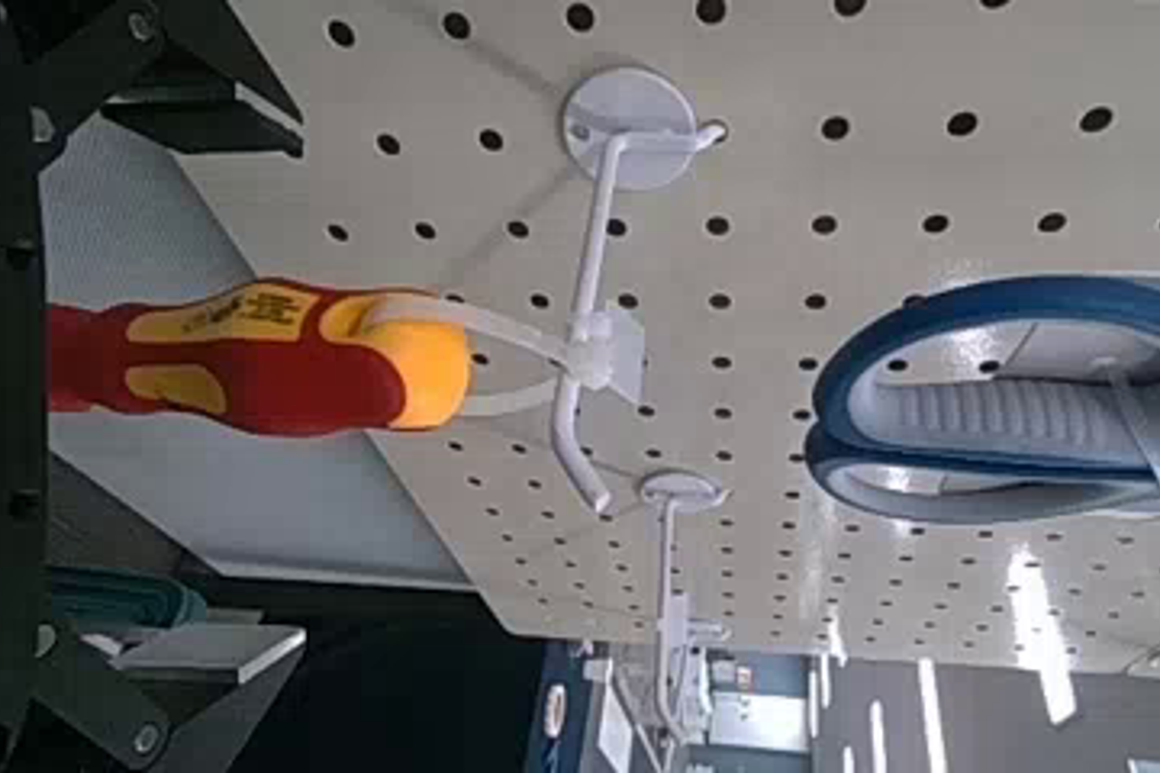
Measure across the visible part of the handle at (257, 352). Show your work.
Actual span ≈ 2.8 cm
Edge pixels: (257, 281), (257, 433)
Span in pixels = 433 − 281 = 152 px
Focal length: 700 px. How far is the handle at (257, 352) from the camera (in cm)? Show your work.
Distance from the camera = focal length × actual span ÷ span in pixels = 700 × 2.8 ÷ 152 = 12.9 cm
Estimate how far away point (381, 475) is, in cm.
39.6
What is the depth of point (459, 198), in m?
0.20
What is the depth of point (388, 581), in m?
0.53
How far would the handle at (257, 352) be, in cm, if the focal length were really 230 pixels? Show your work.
Distance from the camera = focal length × actual span ÷ span in pixels = 230 × 2.8 ÷ 152 = 4.2 cm
